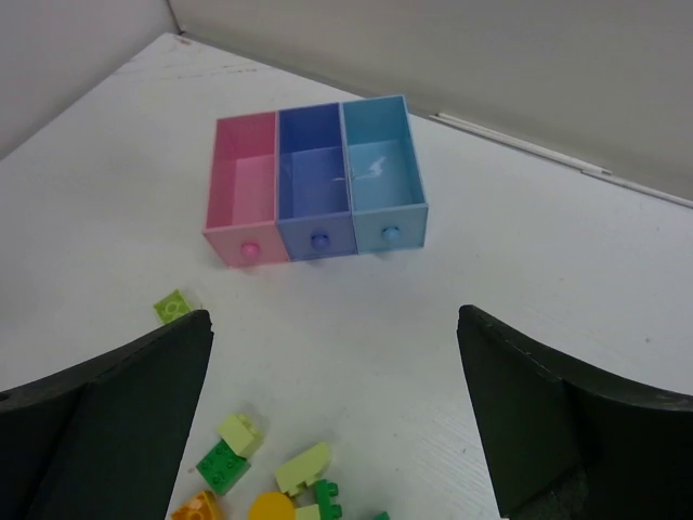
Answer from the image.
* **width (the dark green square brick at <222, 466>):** 3.4 cm
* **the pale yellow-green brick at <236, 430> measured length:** 3.8 cm
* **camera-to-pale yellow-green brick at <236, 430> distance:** 36.3 cm
